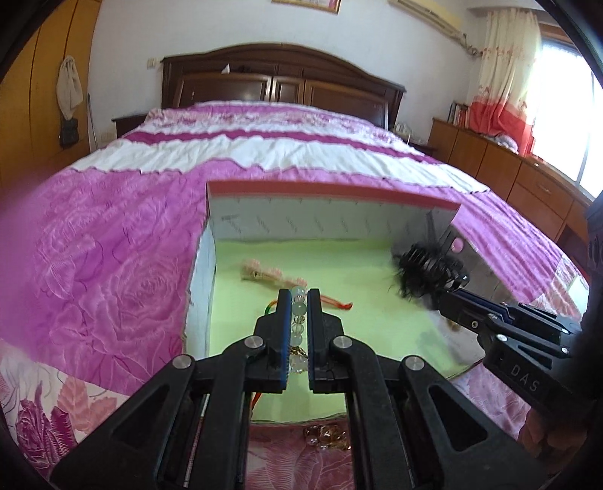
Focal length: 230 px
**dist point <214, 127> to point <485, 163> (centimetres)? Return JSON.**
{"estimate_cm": 189.4}

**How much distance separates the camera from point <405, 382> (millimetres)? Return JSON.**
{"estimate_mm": 57}

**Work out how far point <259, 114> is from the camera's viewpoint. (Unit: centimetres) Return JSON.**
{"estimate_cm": 116.1}

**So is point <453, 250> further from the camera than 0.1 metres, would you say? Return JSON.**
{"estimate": true}

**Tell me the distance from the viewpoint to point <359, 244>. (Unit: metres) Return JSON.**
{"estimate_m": 0.241}

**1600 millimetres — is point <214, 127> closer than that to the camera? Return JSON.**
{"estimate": true}

